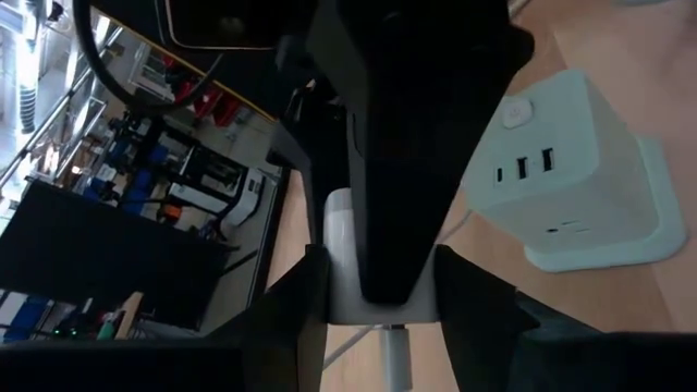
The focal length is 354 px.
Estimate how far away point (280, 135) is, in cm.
16.8
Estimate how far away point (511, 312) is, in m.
0.064
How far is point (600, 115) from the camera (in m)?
0.165
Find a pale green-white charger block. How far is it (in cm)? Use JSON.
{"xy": [566, 163], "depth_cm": 15.5}
